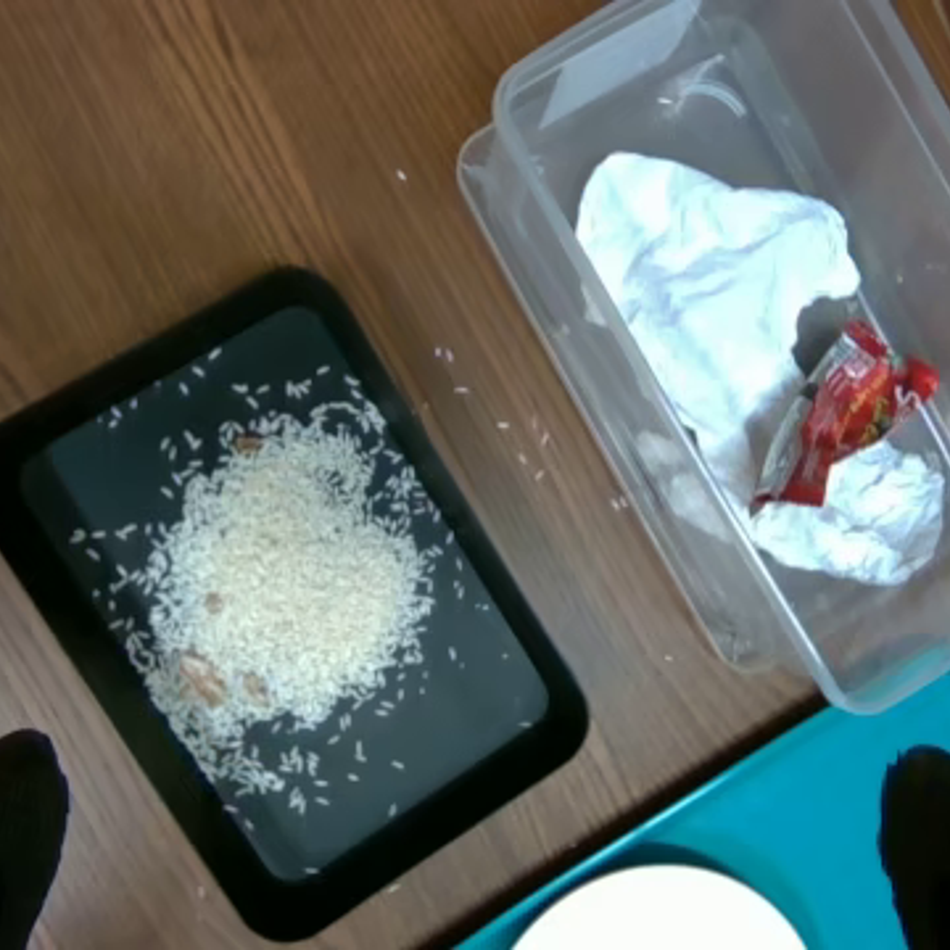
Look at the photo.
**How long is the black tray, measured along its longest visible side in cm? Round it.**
Around 29 centimetres long.

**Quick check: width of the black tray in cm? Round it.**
20 centimetres, roughly.

